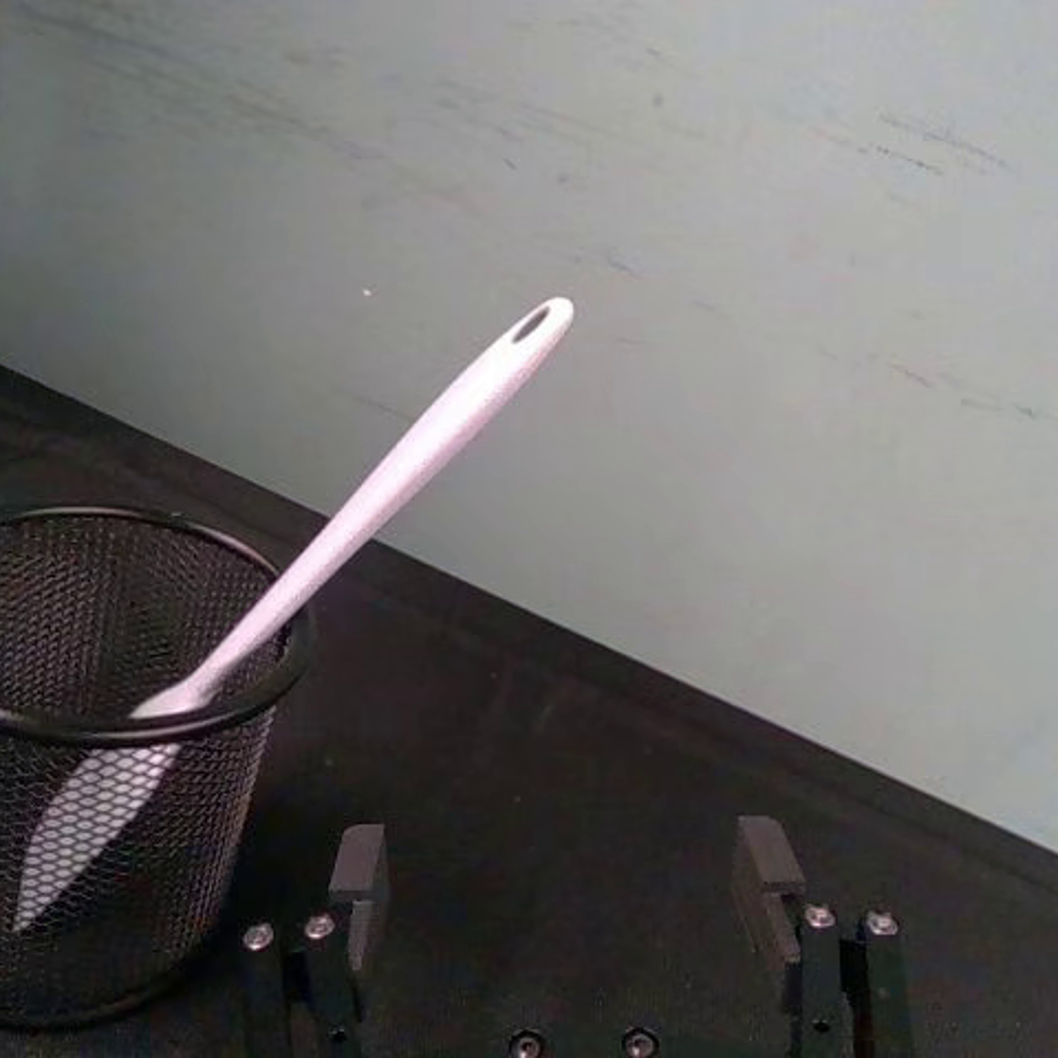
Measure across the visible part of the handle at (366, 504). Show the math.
Actual size ≈ 13.1 cm
Endpoints: (190, 681), (569, 303)
Apparent size = √((569 − 190)² + (681 − 303)²) = 535 px
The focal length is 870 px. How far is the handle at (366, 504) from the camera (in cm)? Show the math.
Depth = focal length × actual size / apparent size = 870 × 13.1 / 535 = 21.3 cm
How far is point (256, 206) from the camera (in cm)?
74.7
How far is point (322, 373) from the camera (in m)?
0.784
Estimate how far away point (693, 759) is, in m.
0.380
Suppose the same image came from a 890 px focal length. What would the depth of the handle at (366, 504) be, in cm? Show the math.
Depth = focal length × actual size / apparent size = 890 × 13.1 / 535 = 21.8 cm
